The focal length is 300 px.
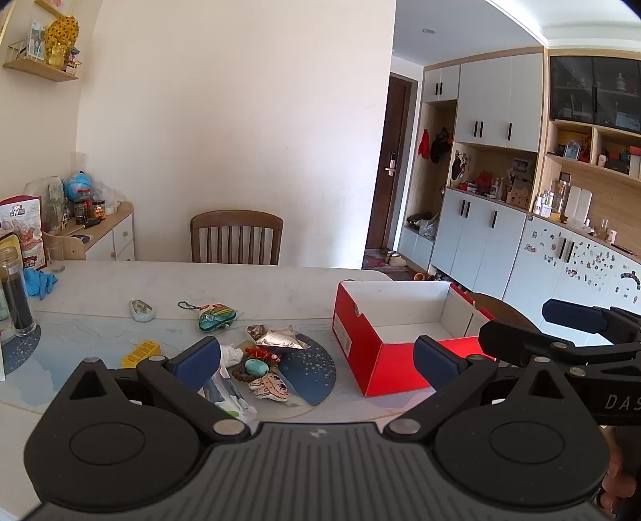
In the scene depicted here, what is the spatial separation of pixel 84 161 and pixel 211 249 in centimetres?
84.7

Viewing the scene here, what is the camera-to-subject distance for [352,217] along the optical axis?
1745mm

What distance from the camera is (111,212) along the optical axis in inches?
47.20

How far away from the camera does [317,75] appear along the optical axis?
1346 millimetres

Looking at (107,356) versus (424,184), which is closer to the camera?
(107,356)

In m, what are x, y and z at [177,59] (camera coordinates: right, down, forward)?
(-0.676, -1.002, 1.074)

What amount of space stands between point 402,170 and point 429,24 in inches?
66.50

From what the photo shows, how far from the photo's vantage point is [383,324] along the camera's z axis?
2.220 feet

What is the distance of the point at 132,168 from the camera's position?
47.63 inches

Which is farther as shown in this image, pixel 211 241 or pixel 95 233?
pixel 211 241

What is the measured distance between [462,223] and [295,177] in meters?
1.58

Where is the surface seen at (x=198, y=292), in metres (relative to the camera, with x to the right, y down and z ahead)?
(-0.295, 0.062, 0.700)

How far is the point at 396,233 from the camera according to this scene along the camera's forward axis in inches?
128.00

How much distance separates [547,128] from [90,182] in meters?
2.83

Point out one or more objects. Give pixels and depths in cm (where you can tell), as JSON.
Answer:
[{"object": "yellow box", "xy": [140, 353]}, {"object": "red box", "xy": [385, 361], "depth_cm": 42.8}]

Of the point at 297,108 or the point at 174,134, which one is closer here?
the point at 174,134

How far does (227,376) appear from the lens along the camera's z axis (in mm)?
450

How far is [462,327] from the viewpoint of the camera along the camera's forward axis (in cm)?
60.0
